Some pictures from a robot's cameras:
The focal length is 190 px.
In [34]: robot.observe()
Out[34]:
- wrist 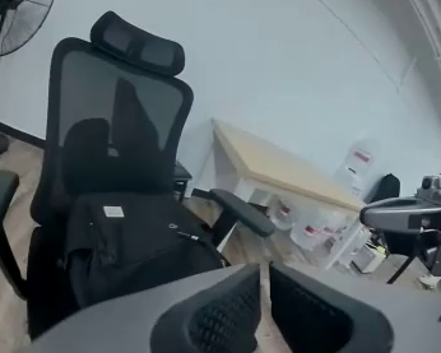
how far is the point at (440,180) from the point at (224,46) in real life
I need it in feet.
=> 5.0
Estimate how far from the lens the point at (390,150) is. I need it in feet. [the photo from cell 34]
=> 6.8
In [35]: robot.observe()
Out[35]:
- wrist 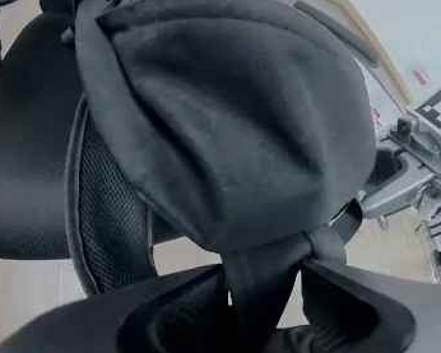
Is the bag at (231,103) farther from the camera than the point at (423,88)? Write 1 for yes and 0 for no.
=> 0
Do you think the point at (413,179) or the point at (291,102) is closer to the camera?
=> point at (291,102)
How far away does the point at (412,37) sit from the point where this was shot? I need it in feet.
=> 3.1
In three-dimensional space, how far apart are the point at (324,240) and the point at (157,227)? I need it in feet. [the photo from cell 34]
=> 6.3
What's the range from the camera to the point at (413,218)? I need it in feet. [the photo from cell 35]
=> 7.1
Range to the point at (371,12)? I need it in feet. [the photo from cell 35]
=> 2.9
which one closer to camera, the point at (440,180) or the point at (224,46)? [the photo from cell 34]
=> point at (440,180)
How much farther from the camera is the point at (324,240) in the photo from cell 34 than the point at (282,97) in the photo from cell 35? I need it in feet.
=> 5.8
